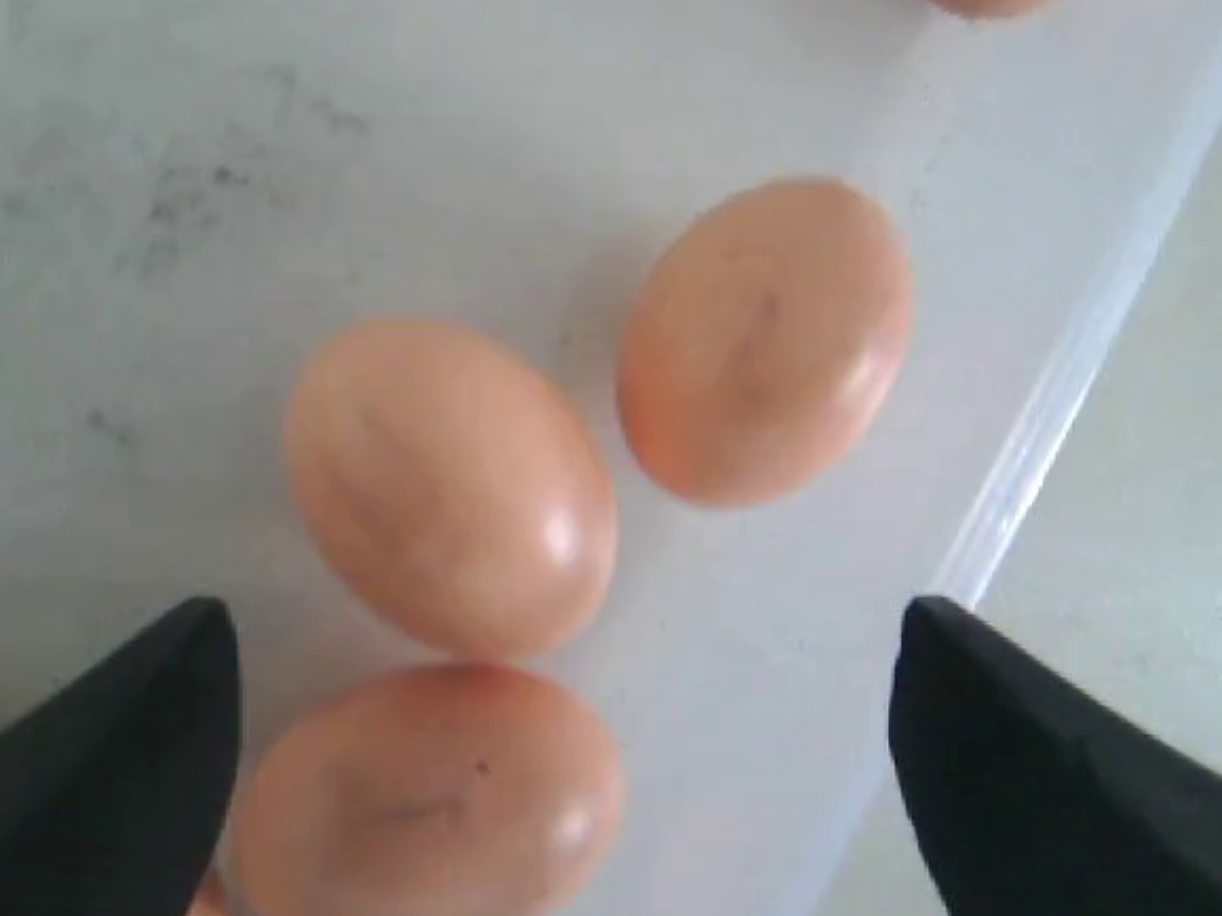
Question: how far away is the smooth orange-brown oval eggs from the camera in this shot
Measure in millimetres.
Answer: ~139 mm

Question: Tell me how wide one of the smooth orange-brown oval eggs is. Measure in millimetres.
Answer: ~55 mm

